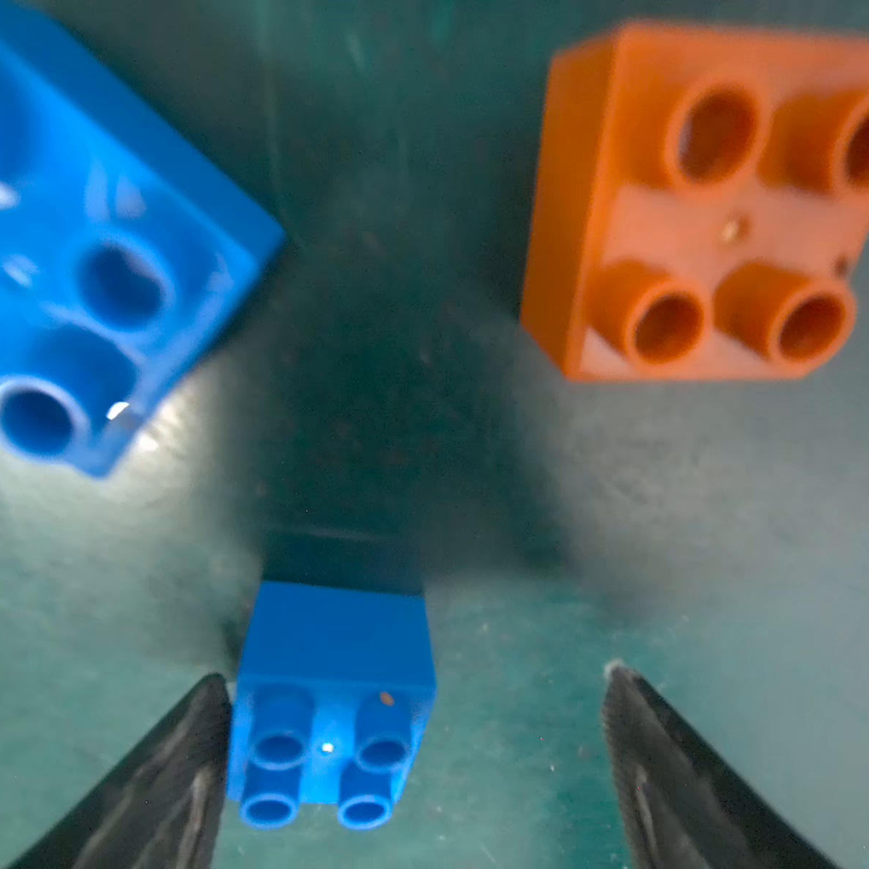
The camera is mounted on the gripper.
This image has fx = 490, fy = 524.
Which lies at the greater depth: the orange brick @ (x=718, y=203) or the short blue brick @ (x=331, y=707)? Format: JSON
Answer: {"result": "short blue brick"}
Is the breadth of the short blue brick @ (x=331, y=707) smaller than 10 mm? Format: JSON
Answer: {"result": false}
